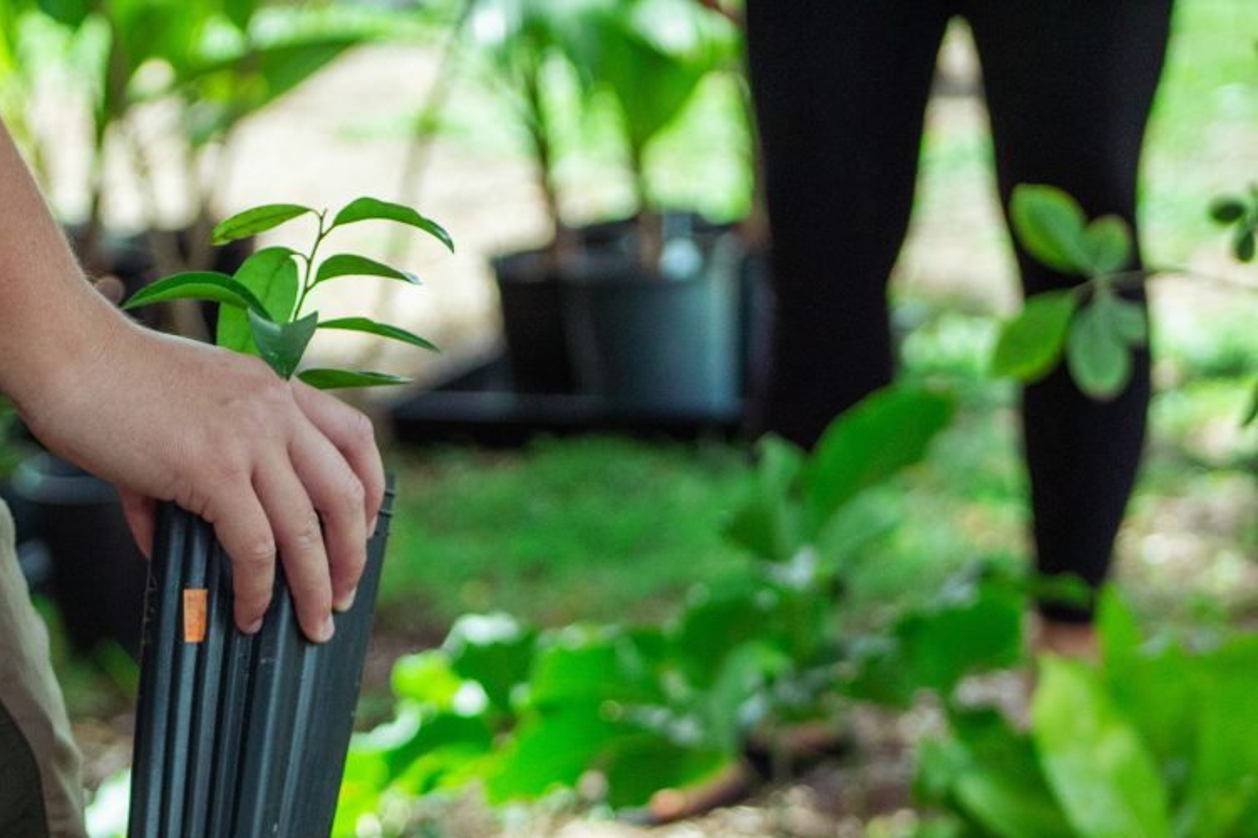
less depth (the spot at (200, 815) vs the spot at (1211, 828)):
The spot at (200, 815).
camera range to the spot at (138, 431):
1066 mm.
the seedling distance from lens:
1150 mm.
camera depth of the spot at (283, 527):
1075 mm.
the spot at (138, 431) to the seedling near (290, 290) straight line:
115 mm.
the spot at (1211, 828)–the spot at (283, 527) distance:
765 mm.
